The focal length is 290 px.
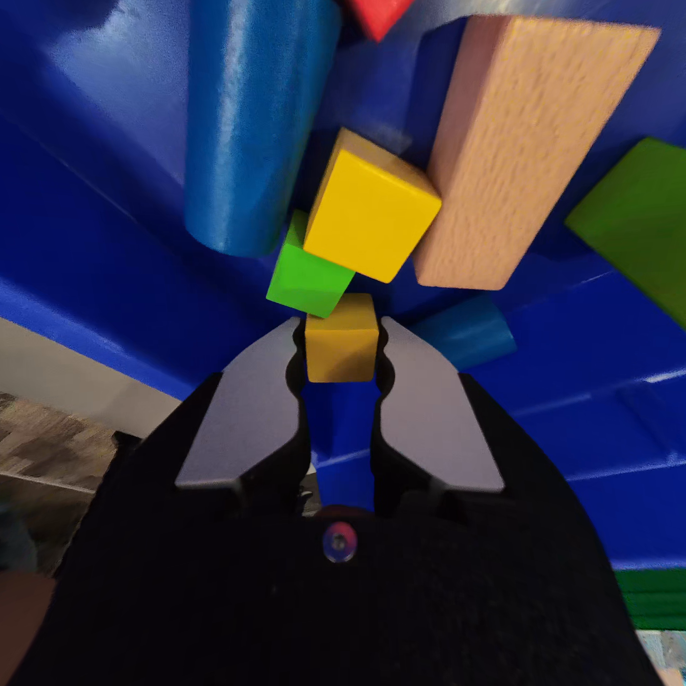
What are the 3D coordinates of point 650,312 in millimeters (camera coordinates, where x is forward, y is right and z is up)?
(113, 121, 12)

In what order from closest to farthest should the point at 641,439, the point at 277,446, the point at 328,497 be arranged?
the point at 277,446, the point at 641,439, the point at 328,497

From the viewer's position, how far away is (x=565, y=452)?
4.23 inches

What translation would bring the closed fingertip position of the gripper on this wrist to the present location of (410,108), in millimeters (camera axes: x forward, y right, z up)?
(-57, 21, 60)

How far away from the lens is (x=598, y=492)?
9.8 centimetres

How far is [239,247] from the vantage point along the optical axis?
0.287ft

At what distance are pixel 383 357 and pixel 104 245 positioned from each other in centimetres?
10.5

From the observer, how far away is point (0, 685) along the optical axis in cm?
13.9

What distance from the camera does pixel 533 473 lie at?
2.54 inches

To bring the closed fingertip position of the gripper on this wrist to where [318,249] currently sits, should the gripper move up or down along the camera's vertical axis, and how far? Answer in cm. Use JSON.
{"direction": "up", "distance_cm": 1.9}

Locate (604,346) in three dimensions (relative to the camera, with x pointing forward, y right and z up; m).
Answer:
(0.117, 0.106, -0.001)

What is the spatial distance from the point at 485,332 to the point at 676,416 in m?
0.064

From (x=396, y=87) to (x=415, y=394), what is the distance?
0.089 meters

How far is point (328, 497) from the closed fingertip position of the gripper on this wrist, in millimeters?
94

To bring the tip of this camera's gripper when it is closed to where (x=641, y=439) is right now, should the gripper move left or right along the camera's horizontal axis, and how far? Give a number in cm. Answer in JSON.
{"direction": "right", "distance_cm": 10.2}

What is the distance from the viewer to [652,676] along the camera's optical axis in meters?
0.040

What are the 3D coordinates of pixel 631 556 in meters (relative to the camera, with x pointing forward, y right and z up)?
(0.088, 0.088, -0.065)

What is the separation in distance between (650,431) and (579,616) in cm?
8.7

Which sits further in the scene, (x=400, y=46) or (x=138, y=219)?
(x=138, y=219)

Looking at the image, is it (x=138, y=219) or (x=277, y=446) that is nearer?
(x=277, y=446)

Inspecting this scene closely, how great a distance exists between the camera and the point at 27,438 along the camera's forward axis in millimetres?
1902

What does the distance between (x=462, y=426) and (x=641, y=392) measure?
82 millimetres

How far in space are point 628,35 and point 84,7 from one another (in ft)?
0.397

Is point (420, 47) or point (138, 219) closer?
point (420, 47)

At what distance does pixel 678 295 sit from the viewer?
2.88 inches

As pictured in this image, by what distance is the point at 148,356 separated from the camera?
100mm

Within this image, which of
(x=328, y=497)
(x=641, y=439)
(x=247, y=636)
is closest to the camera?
(x=247, y=636)
